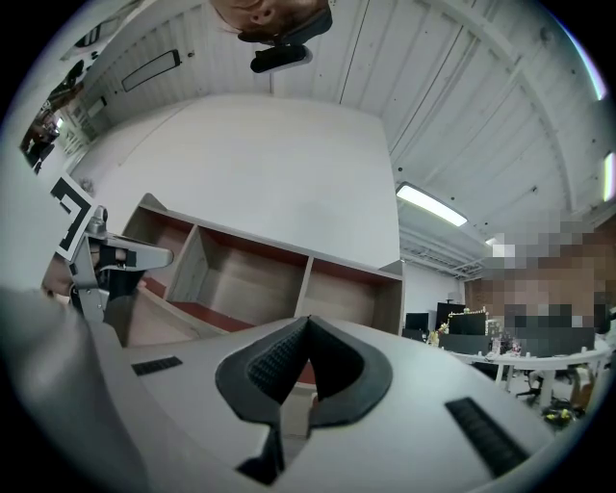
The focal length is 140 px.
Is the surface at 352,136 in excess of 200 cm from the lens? No
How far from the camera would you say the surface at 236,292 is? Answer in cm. Roughly 39.5 cm
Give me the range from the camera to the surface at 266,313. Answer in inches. Roughly 15.3 in
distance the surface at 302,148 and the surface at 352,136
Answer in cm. Roughly 43.9 cm
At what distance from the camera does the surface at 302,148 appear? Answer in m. Roughly 0.692 m
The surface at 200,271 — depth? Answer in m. Roughly 0.361 m
